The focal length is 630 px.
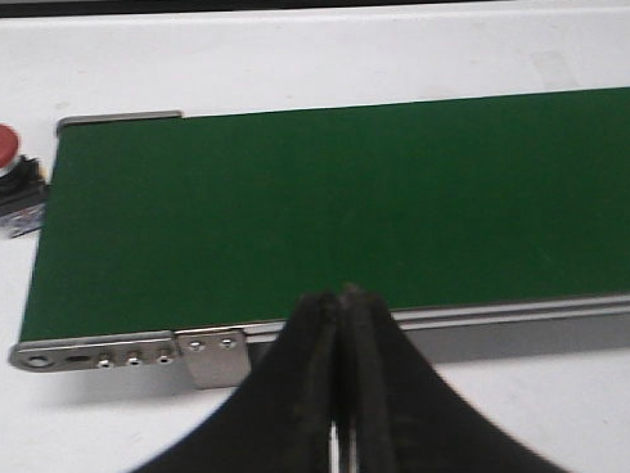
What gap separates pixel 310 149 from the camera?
0.385m

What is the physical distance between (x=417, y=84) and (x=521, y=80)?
3.46 inches

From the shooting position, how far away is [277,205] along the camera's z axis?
0.362m

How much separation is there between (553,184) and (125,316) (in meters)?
0.249

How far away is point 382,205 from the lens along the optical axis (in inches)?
14.20

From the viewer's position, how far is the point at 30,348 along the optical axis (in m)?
0.313

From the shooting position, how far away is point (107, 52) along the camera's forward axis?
1.764 ft

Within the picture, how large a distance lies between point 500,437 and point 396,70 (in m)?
0.483

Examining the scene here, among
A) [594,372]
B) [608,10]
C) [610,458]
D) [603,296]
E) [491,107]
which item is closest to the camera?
[603,296]

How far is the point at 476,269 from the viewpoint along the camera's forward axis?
0.336 m

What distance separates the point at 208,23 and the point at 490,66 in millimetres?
251

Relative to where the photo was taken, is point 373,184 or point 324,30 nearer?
point 373,184

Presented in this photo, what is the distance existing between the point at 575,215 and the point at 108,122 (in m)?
0.287

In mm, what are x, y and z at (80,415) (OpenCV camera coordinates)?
(-130, 99, 367)

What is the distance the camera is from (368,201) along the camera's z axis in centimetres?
36.3

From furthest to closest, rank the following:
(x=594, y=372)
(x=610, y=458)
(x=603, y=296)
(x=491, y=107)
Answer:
(x=491, y=107) → (x=594, y=372) → (x=610, y=458) → (x=603, y=296)

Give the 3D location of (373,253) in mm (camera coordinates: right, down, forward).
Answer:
(32, 9, 343)

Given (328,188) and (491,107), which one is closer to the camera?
(328,188)

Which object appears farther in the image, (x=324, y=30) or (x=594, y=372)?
(x=324, y=30)

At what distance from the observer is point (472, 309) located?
0.325m

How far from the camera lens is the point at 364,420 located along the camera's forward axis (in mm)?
81

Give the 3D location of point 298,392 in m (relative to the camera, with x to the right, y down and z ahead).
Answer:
(-0.002, 0.020, 0.083)

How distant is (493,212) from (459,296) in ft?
0.195
